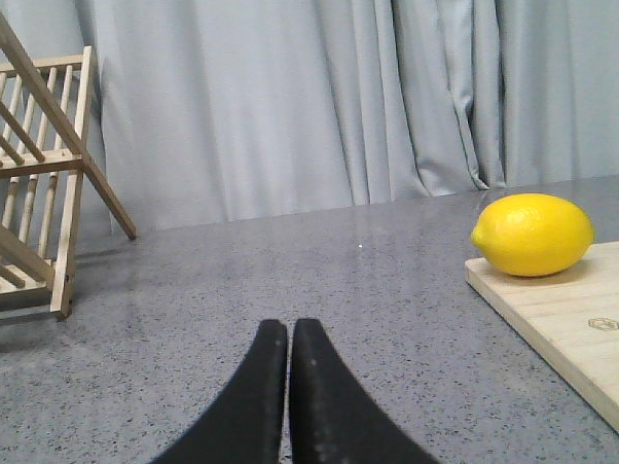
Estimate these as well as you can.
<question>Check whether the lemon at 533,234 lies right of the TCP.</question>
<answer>yes</answer>
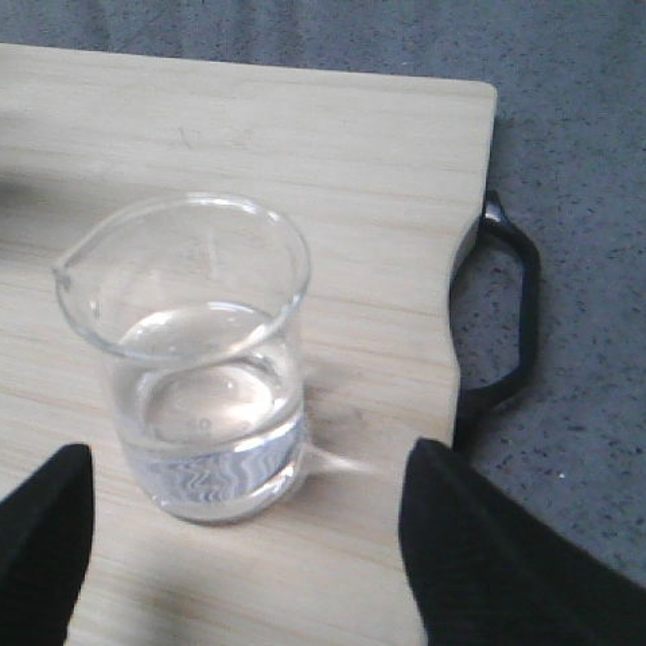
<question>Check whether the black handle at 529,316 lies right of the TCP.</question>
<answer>yes</answer>
